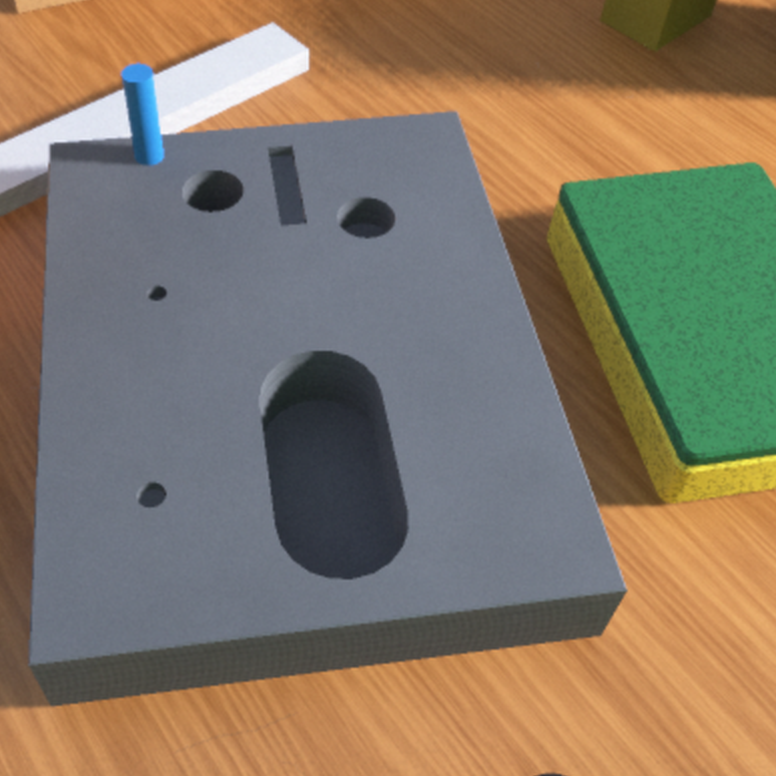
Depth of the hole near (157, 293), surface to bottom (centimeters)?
about 0.5 cm
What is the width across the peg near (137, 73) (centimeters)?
about 1.0 cm
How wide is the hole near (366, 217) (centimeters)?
about 1.9 cm
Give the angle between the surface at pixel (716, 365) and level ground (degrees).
about 0 degrees
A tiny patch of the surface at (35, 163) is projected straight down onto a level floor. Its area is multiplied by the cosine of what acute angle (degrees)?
about 1 degree
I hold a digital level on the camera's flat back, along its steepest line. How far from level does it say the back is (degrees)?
about 37 degrees
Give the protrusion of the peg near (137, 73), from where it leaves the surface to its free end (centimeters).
about 3.4 cm
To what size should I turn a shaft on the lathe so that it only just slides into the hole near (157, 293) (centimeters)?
about 0.6 cm
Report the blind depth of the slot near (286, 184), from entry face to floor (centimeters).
about 0.4 cm
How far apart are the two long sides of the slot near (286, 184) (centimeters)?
about 0.9 cm
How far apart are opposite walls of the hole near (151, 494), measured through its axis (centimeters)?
about 0.8 cm
